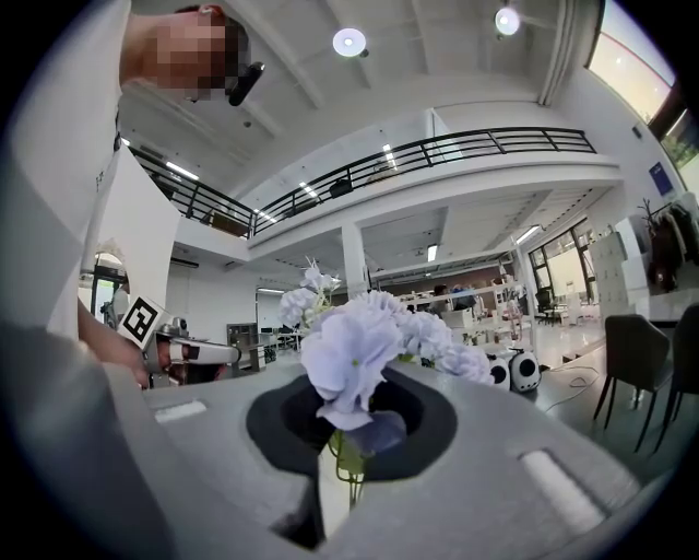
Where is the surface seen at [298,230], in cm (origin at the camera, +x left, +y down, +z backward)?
(93.2, -76.9, -262.3)

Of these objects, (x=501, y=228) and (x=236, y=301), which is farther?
(x=236, y=301)

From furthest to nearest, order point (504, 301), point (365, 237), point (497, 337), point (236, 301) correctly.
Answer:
1. point (504, 301)
2. point (236, 301)
3. point (365, 237)
4. point (497, 337)

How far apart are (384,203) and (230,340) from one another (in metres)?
4.489

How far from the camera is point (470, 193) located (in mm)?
1690

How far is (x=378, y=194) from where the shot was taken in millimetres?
2087

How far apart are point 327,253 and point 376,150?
12.187 feet

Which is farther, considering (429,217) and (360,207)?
(429,217)

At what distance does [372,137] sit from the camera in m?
3.990

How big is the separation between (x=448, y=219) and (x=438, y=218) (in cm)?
38.9

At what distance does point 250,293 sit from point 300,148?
4085 millimetres

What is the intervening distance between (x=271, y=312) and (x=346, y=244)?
4931 millimetres

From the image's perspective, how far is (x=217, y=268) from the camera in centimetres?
349.0

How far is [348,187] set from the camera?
267.0 cm

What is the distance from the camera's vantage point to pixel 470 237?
3.435 m

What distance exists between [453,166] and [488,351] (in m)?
2.313

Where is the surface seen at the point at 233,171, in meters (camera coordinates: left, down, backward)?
(4.103, -3.552, -4.292)

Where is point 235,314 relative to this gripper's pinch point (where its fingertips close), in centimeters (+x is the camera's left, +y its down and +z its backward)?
(309.3, 93.1, -360.1)

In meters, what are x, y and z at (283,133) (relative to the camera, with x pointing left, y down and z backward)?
(2.004, -3.998, -3.590)

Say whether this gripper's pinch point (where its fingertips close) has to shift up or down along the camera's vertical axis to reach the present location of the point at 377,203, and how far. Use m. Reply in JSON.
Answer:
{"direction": "up", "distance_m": 1.038}

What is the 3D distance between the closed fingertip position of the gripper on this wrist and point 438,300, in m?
1.952

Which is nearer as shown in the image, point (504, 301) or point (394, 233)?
point (394, 233)

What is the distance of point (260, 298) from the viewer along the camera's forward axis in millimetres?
5465

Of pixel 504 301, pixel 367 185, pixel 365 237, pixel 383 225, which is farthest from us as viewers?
pixel 504 301

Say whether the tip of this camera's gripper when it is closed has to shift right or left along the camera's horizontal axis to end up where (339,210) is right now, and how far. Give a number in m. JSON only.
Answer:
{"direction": "left", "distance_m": 0.225}

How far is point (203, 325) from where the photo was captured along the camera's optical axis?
289.8cm

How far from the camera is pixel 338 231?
95.10 inches
